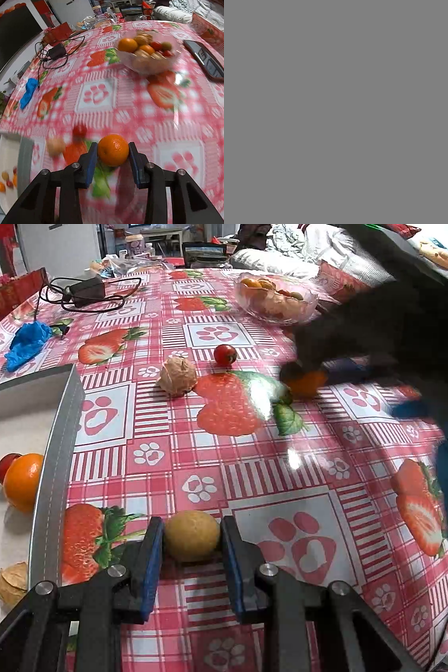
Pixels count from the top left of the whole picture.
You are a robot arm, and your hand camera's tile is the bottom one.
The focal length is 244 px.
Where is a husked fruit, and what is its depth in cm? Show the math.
Location: (178, 376)
Endpoints: (162, 363), (192, 389)
Size in pixels = √((192 - 162)² + (389 - 363)²) = 40 px
True size ≈ 3.1 cm
Depth = focal length × true size / size in pixels = 244 × 3.1 / 40 = 18.9 cm
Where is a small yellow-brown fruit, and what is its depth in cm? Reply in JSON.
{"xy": [192, 536], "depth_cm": 10.3}
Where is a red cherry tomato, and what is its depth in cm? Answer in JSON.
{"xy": [225, 355], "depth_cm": 19.7}
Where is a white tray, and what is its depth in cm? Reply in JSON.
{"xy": [54, 447], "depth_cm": 12.7}
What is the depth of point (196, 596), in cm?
10.7
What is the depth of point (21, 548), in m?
0.115
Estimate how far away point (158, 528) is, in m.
0.106
